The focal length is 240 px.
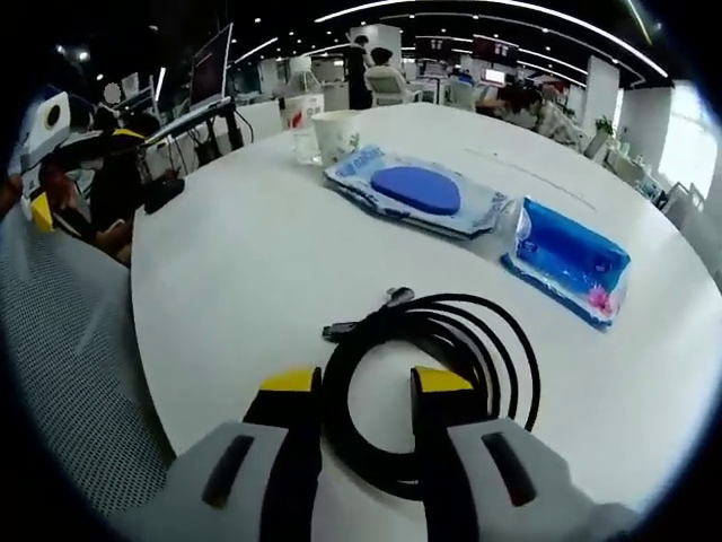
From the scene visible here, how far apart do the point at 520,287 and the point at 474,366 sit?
0.294ft

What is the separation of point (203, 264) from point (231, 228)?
0.059 m

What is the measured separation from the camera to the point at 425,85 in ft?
8.874

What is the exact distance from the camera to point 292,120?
0.299 meters

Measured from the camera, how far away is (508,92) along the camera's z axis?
151.7 centimetres

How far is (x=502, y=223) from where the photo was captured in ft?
0.742

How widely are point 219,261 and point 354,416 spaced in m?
0.187

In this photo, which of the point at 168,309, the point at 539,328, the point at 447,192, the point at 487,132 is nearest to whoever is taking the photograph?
the point at 539,328

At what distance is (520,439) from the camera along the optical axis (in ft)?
0.153

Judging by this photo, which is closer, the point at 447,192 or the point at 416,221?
the point at 416,221

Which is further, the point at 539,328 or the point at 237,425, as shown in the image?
the point at 539,328

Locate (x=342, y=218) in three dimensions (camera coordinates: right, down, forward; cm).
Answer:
(-2.4, -4.8, 23.8)

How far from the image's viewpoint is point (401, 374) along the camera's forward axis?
12.8 cm

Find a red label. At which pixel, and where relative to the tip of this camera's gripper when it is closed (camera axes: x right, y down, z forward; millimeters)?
(299, 114), offset (-108, -278, 162)

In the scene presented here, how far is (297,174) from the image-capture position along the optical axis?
33.0cm

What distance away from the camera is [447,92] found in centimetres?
273.2

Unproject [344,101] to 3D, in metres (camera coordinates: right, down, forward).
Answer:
(-0.381, -2.994, 3.568)

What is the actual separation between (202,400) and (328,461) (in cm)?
9.1
